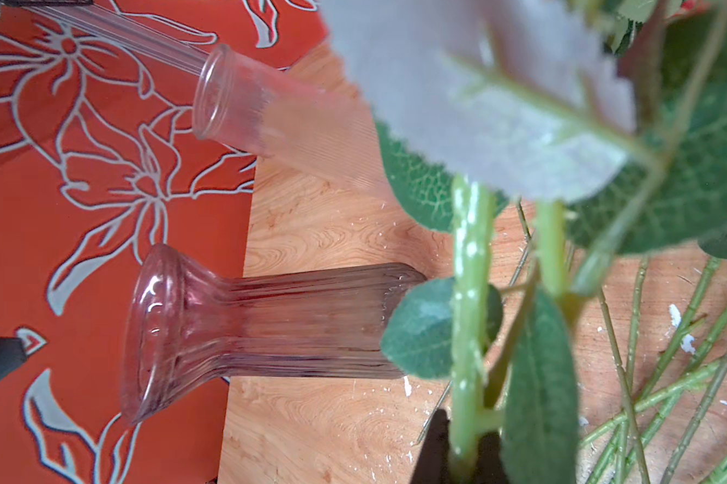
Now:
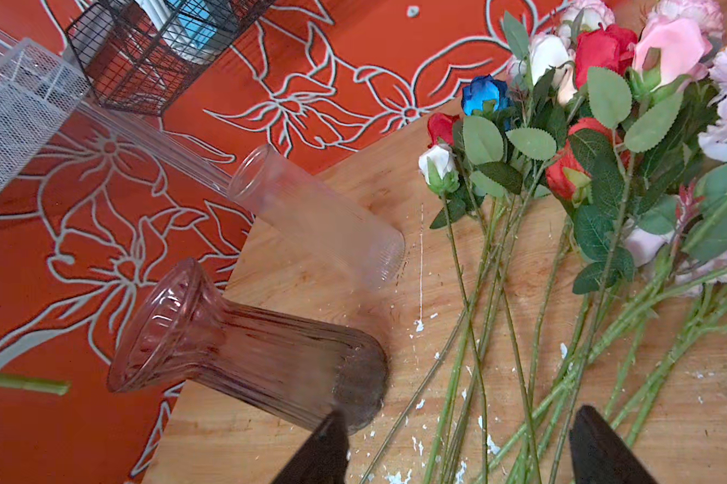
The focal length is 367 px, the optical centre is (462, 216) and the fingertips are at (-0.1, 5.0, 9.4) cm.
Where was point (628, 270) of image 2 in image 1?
out of view
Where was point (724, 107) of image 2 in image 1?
out of view
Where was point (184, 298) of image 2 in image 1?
[165, 296]
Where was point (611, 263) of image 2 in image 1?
out of view
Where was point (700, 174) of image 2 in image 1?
out of view
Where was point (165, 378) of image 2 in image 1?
[187, 387]
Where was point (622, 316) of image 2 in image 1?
out of view
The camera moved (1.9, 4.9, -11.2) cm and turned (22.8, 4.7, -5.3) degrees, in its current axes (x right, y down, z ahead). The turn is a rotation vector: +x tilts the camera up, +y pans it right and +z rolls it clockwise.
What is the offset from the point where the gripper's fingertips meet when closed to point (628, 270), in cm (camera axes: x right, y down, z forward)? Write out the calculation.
Match in image 1: out of view, so can't triangulate
Depth by eye ≈ 26.8 cm
Right of the camera ≈ 12.1 cm
Down from the camera ≈ 3.7 cm
Offset = (right, down, depth) - fingertips = (12.1, 3.7, 26.8) - (-0.1, 5.0, 9.4) = (12.2, -1.3, 17.4) cm
Between the fingers? no
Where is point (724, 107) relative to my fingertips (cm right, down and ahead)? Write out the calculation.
Match in image 1: out of view, so can't triangulate
Depth by eye ≈ 23.3 cm
Right of the camera ≈ 16.7 cm
Down from the camera ≈ -6.5 cm
Offset = (right, down, depth) - fingertips = (16.7, -6.5, 23.3) - (-0.1, 5.0, 9.4) = (16.8, -11.5, 13.9) cm
Between the fingers? no
